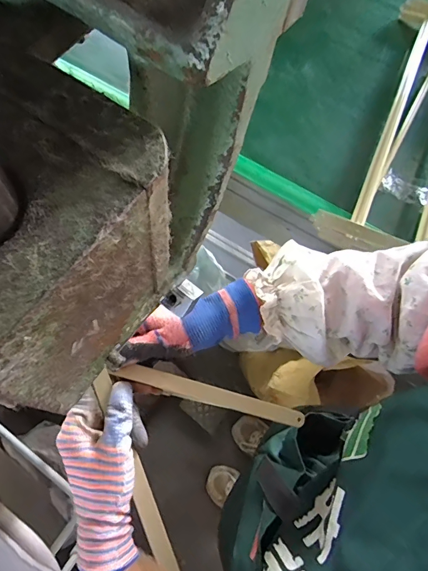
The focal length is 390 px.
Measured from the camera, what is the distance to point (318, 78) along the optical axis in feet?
3.337

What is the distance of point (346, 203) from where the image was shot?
801 millimetres

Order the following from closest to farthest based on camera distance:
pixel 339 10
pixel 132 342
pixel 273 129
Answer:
1. pixel 132 342
2. pixel 273 129
3. pixel 339 10

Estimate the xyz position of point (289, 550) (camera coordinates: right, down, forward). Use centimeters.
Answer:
(6.5, 23.1, 34.7)

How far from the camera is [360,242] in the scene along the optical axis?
2.349 feet

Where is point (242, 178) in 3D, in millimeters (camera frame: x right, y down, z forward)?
(56, -216, 781)

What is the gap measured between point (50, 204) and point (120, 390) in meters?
0.260

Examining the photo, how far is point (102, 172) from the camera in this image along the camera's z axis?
125 mm

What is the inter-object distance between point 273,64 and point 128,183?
1.031m

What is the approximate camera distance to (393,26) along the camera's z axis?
1.338 meters

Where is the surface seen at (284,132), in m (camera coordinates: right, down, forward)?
(0.159, -0.352, 0.889)

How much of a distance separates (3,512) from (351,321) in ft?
1.593

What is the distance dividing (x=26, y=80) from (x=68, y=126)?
0.091ft

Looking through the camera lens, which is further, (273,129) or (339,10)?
(339,10)

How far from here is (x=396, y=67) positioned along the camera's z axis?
1.183 meters

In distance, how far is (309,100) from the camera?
0.978 m

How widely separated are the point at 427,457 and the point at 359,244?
0.513m

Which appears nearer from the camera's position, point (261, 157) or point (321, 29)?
point (261, 157)

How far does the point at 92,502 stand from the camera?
0.320 meters

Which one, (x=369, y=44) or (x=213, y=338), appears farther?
(x=369, y=44)

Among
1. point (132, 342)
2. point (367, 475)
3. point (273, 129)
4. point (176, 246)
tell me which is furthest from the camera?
point (273, 129)

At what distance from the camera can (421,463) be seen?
268mm

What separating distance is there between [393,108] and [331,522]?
1021 millimetres
